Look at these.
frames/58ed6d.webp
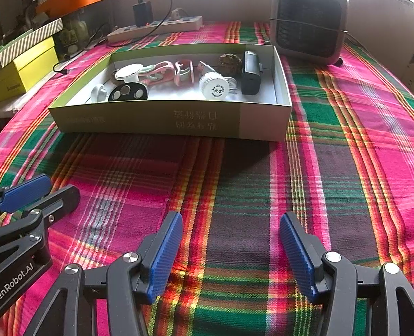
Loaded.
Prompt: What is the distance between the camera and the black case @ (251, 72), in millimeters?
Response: 191 mm

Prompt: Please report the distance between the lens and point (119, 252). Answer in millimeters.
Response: 118 mm

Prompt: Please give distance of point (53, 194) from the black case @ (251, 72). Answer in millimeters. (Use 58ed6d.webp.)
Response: 203 mm

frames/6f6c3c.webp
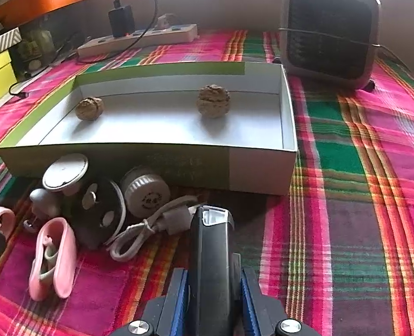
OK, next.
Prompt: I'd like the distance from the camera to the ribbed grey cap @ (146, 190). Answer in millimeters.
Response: 144 mm

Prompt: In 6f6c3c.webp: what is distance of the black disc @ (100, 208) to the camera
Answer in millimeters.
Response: 142 mm

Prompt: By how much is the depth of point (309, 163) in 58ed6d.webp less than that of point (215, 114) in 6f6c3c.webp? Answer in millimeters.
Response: 78 mm

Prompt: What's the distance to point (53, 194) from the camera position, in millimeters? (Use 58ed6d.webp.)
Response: 120 mm

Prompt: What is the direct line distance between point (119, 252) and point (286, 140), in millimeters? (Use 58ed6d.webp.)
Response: 153 mm

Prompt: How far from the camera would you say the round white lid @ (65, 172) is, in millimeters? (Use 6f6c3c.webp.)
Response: 152 mm

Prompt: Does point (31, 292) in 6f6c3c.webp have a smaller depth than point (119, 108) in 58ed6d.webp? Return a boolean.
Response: true

